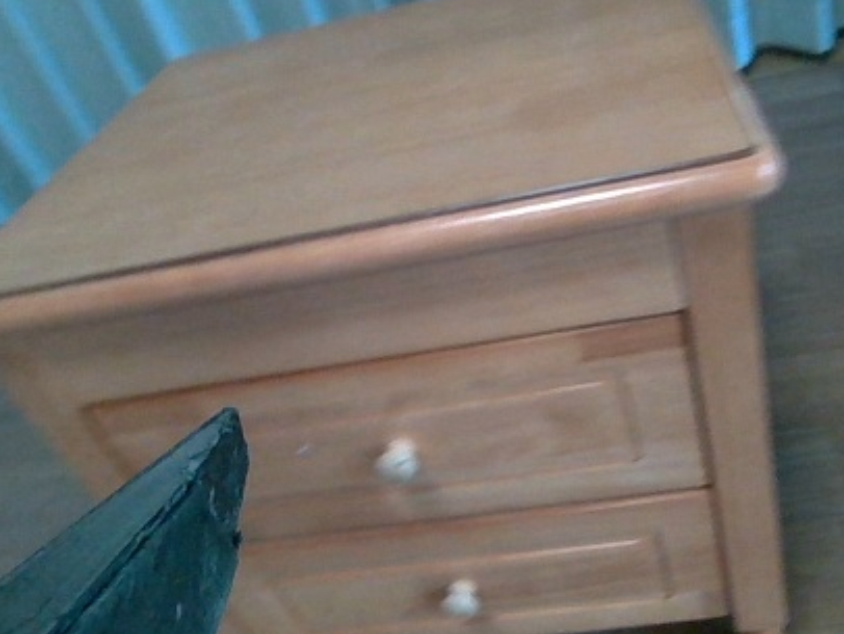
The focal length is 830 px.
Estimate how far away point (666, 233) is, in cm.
42.4
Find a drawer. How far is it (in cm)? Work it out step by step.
Position in the image: (620, 564)
Edges: (246, 604), (715, 552)
Size in the image = sqrt((715 - 246)^2 + (604 - 552)^2) = 472 px
Real size: about 35.4 cm
Distance from the camera = focal length * real size / size in the image = 830 * 35.4 / 472 = 62.2 cm
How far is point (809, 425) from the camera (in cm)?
88.0
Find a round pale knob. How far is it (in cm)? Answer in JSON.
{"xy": [400, 462], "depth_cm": 51.2}
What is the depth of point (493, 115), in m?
0.501
